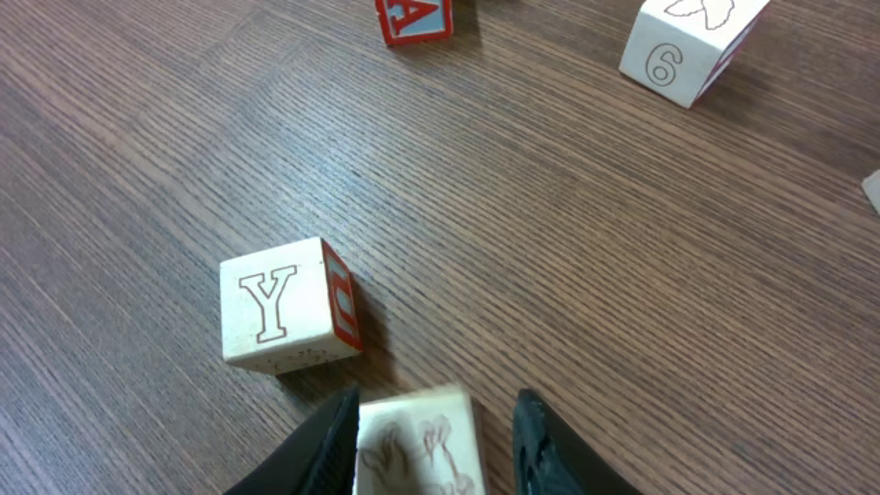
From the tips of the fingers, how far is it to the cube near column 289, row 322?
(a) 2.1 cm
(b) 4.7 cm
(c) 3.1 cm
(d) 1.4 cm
b
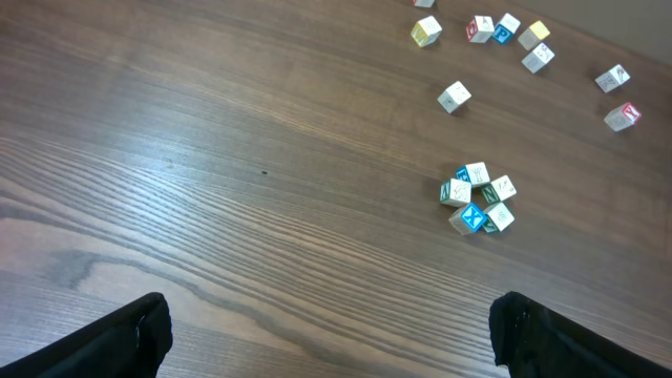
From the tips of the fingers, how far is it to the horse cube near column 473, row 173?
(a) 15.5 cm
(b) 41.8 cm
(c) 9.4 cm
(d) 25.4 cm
b
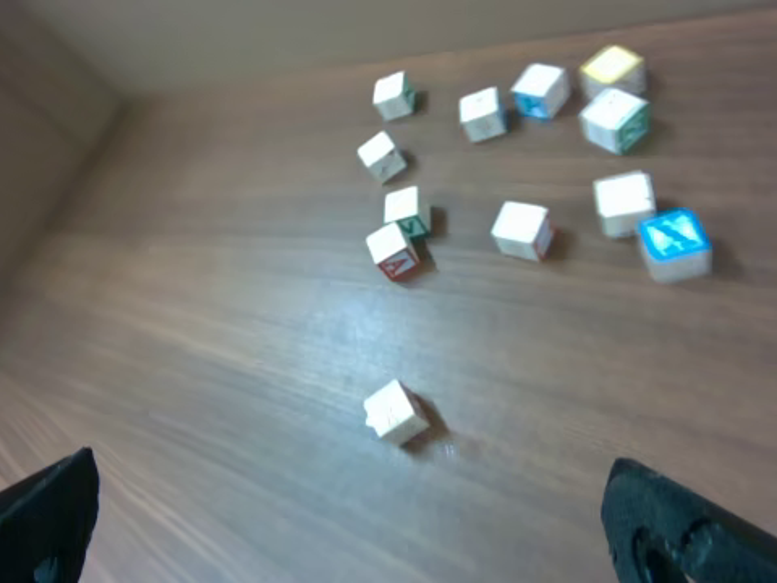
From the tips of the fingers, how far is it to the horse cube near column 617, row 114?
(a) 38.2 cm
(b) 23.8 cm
a
